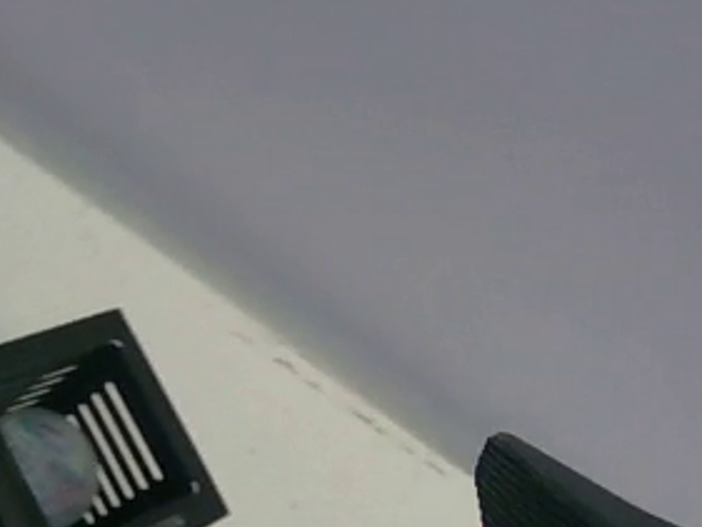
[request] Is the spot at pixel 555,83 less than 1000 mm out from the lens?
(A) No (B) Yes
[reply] (B)
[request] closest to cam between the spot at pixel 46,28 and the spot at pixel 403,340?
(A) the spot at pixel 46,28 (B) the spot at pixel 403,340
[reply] (A)
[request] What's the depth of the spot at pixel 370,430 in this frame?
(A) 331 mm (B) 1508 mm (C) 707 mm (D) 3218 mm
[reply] (C)
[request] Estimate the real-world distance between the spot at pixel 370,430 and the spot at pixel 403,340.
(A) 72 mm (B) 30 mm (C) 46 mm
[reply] (A)
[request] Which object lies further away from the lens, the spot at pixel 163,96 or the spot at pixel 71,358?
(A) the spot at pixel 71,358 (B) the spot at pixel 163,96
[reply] (B)
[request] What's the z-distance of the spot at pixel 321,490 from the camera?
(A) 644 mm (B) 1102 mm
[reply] (A)
